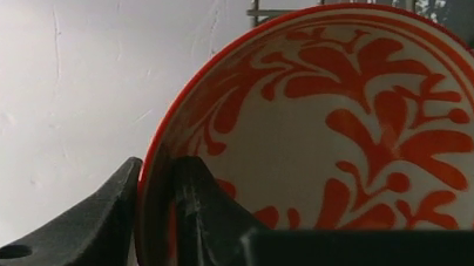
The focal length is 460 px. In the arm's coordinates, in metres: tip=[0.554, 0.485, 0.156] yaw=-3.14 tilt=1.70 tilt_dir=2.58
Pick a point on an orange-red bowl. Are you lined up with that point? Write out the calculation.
Orange-red bowl: at (360, 121)
Spot straight below the gripper: right of the image
Error right in the image ≈ 0.022 m, after correcting for the viewing angle (in raw pixels, the point is left of the landing spot)
Error up in the image ≈ -0.010 m
Image right, in the arm's axes = (cos(yaw), sin(yaw)) = (cos(-3.14), sin(-3.14)) = (-1.000, -0.002)
Image up, in the arm's axes = (-sin(yaw), cos(yaw)) = (0.002, -1.000)
Move = error right × image right + error up × image up = 0.022 × (-1.000, -0.002) + (-0.010) × (0.002, -1.000) = (-0.022, 0.010) m
Goal = tip + move = (0.554, 0.485) + (-0.022, 0.010) = (0.532, 0.495) m
Length of the move = √((-0.022)² + 0.010²) = 0.024 m
Lined up (within 0.02 m)? 0.024 ≥ 0.02, so no
